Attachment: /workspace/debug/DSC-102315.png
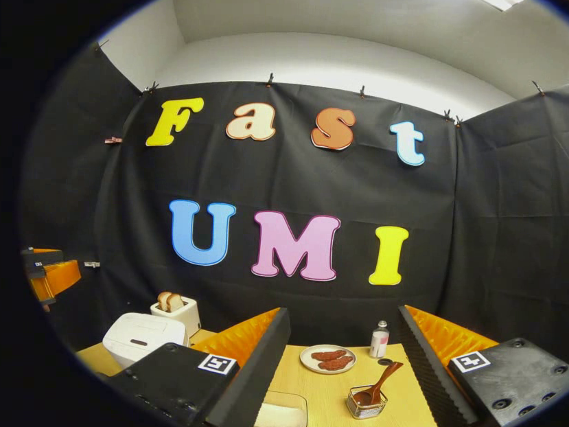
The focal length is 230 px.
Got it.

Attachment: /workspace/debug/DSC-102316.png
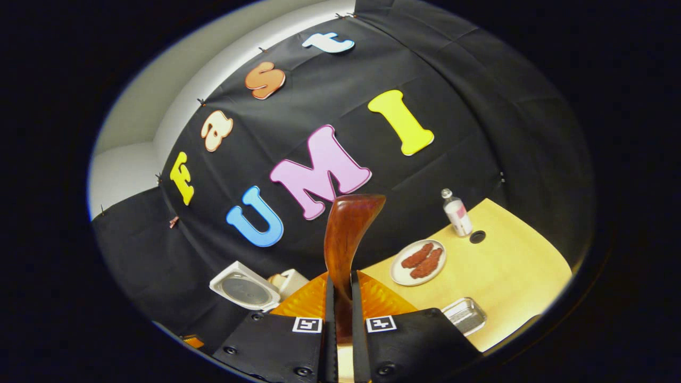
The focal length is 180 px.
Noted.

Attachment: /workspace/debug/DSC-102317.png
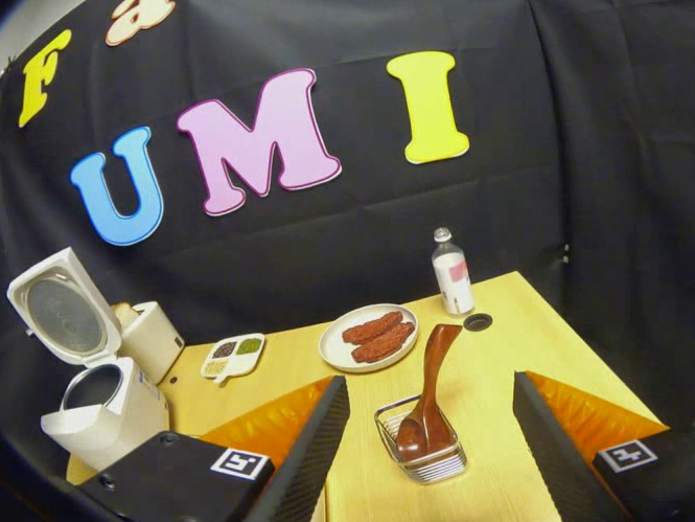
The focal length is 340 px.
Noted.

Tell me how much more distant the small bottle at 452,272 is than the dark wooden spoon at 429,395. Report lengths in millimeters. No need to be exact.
237 millimeters
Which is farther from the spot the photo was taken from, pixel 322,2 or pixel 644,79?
pixel 322,2
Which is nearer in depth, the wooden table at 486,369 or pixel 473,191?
the wooden table at 486,369
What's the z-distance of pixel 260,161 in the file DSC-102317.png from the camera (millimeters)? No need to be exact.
717 millimeters
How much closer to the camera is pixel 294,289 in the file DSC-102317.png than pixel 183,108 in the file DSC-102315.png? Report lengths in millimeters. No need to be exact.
147 millimeters
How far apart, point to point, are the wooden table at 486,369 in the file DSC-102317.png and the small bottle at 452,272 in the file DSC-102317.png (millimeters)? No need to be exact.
198 millimeters
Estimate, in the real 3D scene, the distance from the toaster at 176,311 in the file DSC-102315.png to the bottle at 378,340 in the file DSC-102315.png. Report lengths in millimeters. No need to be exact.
742 millimeters
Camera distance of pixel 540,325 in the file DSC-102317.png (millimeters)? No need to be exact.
481 millimeters
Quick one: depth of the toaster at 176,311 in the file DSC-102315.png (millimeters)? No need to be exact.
682 millimeters
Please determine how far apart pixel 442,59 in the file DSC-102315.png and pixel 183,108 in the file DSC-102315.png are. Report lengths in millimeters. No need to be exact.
2150 millimeters
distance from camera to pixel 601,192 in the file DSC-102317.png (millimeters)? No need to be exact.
600 millimeters
